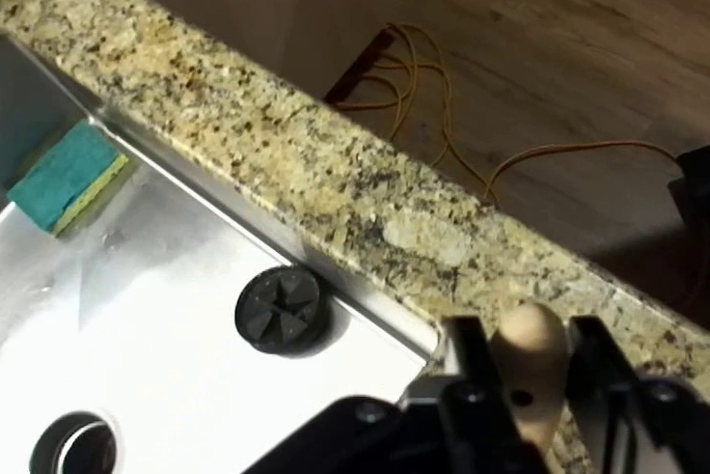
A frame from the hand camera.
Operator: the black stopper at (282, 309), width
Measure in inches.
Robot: 3.5in
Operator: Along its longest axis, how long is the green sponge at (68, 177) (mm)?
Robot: 112mm
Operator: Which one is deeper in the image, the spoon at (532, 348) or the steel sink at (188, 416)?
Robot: The steel sink
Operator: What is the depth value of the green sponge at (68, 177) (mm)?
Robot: 730mm
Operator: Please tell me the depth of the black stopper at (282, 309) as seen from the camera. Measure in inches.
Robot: 24.8in
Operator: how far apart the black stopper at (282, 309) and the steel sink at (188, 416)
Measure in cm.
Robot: 13.4cm
